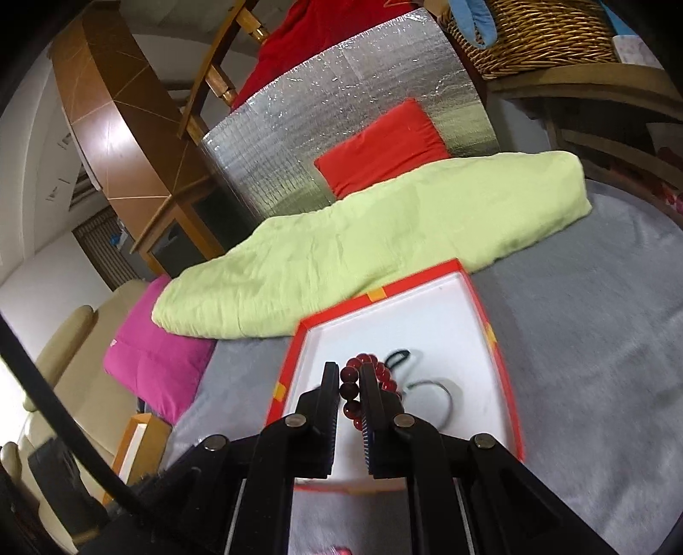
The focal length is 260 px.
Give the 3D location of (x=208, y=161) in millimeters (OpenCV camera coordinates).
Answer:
(-563, -572, 858)

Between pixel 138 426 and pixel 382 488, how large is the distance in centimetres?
67.5

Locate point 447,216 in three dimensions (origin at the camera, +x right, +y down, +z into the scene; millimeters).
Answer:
(152, -127, 356)

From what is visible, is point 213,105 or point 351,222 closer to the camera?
point 351,222

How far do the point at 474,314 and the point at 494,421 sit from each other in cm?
13.3

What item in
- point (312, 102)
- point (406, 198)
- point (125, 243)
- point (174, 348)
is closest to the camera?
point (406, 198)

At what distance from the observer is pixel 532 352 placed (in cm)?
20.7

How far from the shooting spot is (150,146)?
0.664 meters

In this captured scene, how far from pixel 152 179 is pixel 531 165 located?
1.124m

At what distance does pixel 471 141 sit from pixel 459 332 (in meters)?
0.758

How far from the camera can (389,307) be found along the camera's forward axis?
0.371 metres

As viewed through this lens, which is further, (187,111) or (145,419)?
(187,111)

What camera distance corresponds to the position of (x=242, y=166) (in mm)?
863

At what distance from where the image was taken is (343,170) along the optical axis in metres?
0.792

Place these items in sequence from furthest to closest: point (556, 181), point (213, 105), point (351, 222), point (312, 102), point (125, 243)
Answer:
point (125, 243)
point (213, 105)
point (312, 102)
point (351, 222)
point (556, 181)

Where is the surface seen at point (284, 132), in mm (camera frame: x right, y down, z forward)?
(-219, -595, 772)

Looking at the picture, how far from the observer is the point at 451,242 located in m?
0.339

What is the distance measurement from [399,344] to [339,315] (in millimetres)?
129

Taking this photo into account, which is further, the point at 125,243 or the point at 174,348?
the point at 125,243

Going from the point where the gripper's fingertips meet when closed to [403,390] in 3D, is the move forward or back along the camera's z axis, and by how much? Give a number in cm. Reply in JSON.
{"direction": "forward", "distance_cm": 12.7}

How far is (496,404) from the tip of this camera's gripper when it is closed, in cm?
15.6

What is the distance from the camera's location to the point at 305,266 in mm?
442

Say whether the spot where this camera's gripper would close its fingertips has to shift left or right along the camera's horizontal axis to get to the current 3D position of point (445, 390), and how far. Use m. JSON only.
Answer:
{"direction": "right", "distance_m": 0.095}

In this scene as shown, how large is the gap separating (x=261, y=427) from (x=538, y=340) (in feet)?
1.200

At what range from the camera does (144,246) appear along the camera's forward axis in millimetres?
887

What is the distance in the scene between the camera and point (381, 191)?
1.767 ft

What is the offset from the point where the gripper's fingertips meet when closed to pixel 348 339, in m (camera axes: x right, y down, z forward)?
(0.002, 0.018, 0.241)
